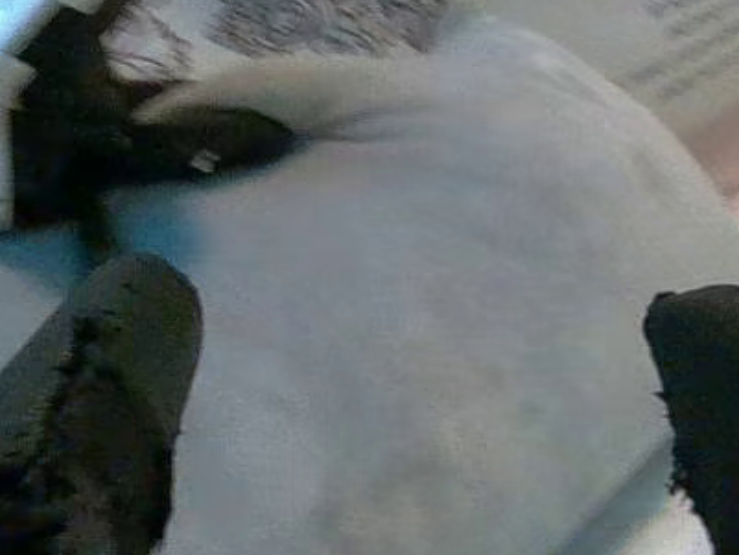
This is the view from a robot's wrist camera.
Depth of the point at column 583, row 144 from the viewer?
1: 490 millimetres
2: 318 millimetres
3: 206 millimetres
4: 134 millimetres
2
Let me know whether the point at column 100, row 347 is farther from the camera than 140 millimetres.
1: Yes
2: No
2
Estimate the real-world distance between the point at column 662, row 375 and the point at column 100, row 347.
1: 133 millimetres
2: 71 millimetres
2
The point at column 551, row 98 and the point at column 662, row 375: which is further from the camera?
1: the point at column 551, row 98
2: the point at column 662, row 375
1
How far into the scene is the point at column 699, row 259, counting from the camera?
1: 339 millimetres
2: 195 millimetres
1
